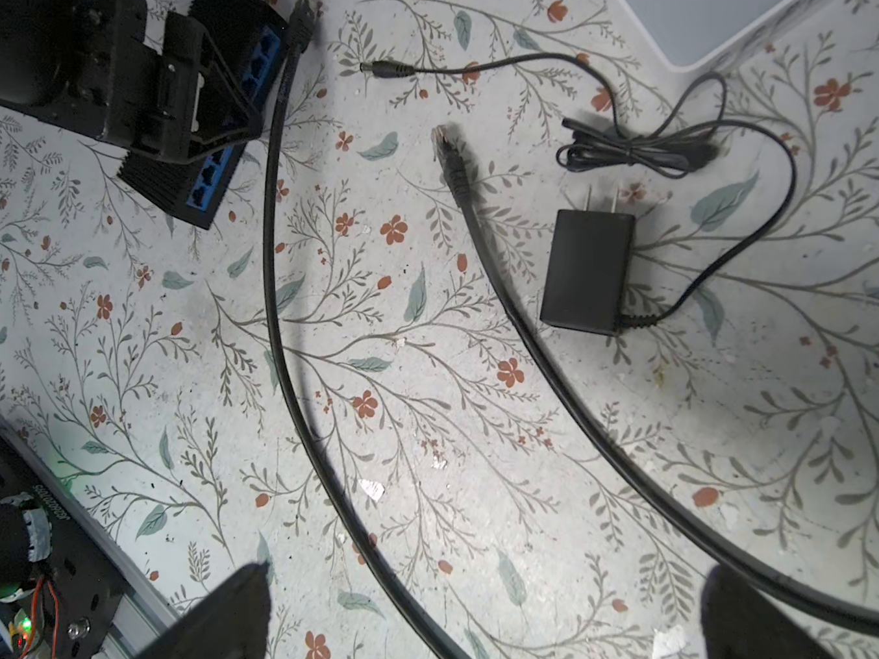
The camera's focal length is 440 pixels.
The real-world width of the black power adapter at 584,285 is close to 1.3 in.
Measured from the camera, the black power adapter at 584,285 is 7.6 in away.
